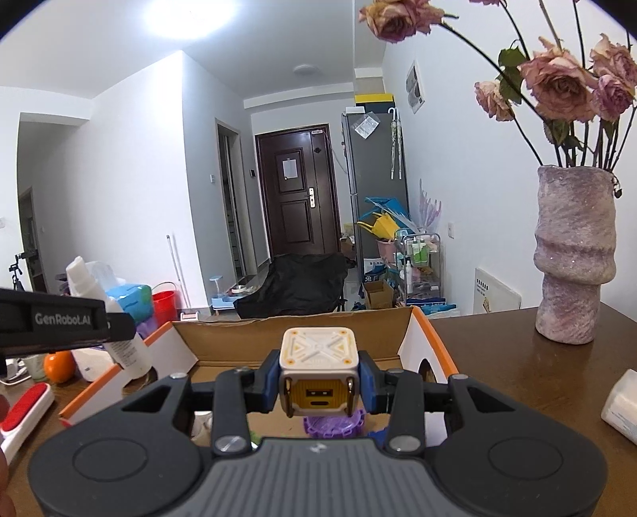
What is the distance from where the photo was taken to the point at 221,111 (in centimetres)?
310.5

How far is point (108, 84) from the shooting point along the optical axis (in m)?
2.042

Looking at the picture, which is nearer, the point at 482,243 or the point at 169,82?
the point at 482,243

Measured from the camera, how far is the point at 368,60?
8.738 feet

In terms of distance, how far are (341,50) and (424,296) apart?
2.897 m

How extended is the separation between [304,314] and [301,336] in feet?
4.538

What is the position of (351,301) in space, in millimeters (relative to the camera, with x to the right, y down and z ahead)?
(277, 122, 2576)

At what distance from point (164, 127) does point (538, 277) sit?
302.2 centimetres

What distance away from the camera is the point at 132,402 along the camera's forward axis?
67 millimetres

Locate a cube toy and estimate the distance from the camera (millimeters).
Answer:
[318,372], 121 millimeters

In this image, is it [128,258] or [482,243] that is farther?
[128,258]

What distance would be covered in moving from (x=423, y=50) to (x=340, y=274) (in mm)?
1535

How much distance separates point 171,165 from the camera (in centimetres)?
234.9

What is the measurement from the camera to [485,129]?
36.97 inches

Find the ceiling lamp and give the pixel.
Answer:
(191, 15)

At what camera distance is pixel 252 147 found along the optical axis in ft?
13.820

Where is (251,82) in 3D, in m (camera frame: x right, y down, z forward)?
(-0.932, -2.790, 3.257)

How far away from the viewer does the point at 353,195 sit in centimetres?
281.1
